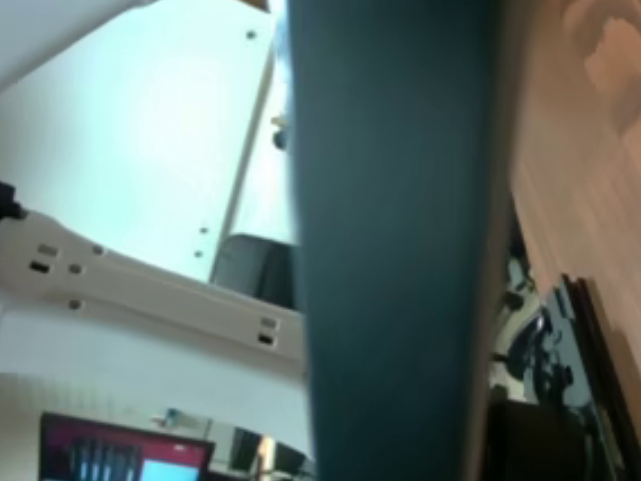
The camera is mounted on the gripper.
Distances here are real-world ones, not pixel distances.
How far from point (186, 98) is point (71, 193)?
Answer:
approx. 51 cm
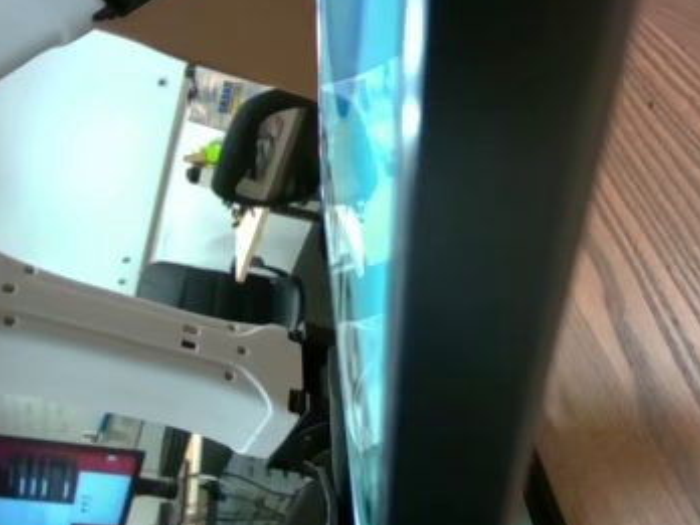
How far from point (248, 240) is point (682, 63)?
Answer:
approx. 187 cm
